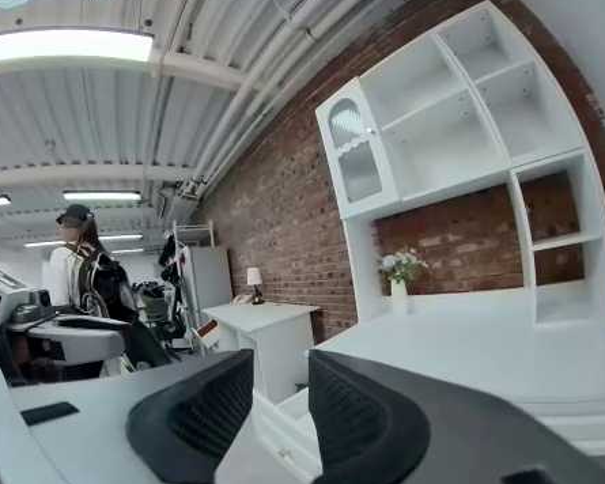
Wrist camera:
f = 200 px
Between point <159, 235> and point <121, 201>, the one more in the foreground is point <121, 201>.
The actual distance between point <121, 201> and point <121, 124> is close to 245 cm.
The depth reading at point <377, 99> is 98 cm.
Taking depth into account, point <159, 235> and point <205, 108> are 396 cm apart.
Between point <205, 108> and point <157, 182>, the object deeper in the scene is point <157, 182>.
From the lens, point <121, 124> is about 172 cm away.
